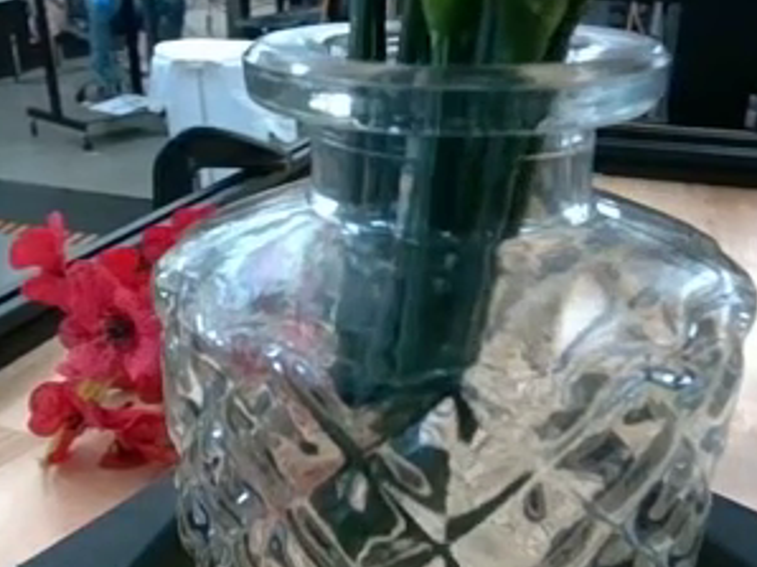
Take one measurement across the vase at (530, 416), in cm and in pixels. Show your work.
Actual size: about 4.9 cm
Edge pixels: (168, 416), (727, 416)
Size in pixels = 727 - 168 = 559 px
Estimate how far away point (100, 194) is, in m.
3.351
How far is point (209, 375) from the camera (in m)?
0.067
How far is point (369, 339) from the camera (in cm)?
6.1
